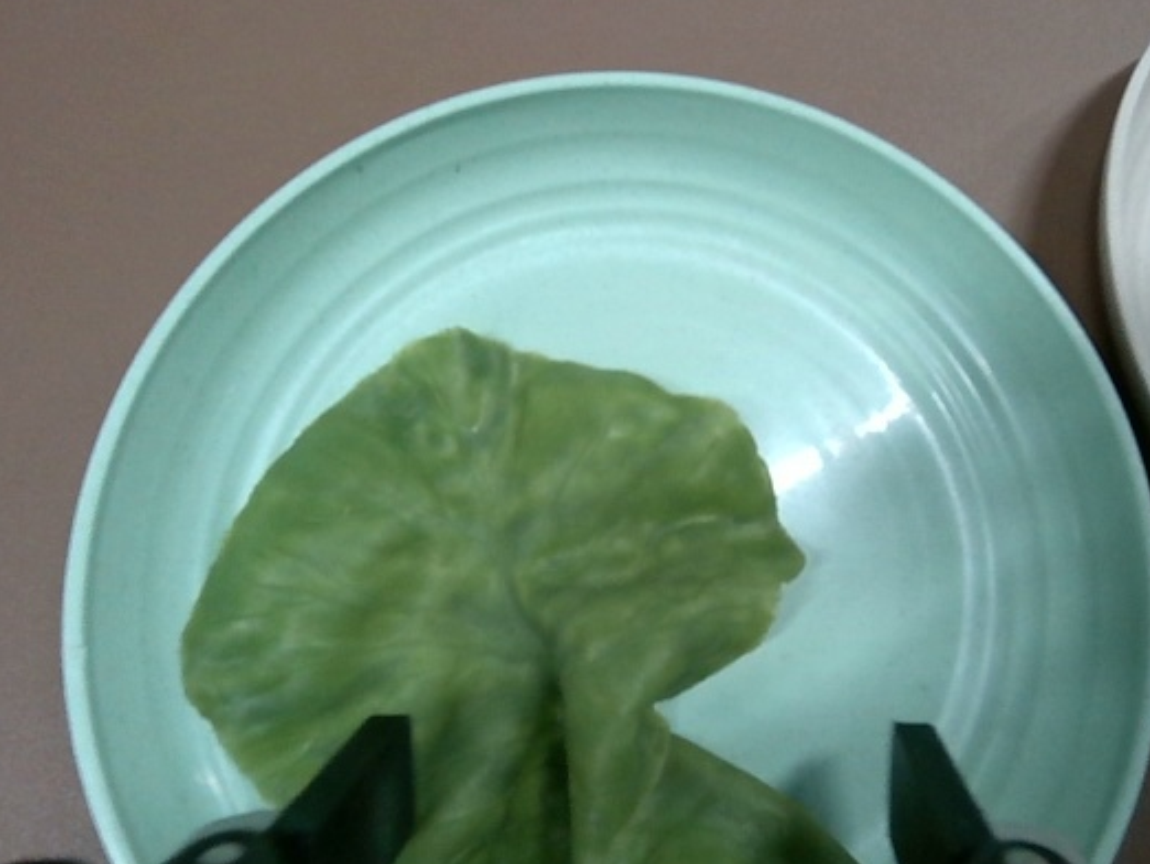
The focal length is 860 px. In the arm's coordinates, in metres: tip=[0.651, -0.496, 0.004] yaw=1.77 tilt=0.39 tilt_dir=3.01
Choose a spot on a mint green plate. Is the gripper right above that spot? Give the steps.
Mint green plate: at (710, 236)
Spot straight below the gripper: (651, 766)
Error right in the image ≈ 0.014 m
Error up in the image ≈ 0.115 m
Image right, in the arm's axes = (cos(yaw), sin(yaw)) = (cos(1.77), sin(1.77)) = (-0.198, 0.980)
Image up, in the arm's axes = (-sin(yaw), cos(yaw)) = (-0.980, -0.198)
Move = error right · image right + error up · image up = 0.014 · (-0.198, 0.980) + 0.115 · (-0.980, -0.198) = (-0.115, -0.009) m
Target = tip + move = (0.651, -0.496) + (-0.115, -0.009) = (0.536, -0.505) m
Distance to move = √((-0.115)² + (-0.009)²) = 0.115 m
Lined up (within 0.02 m)? 0.115 ≥ 0.02, so no
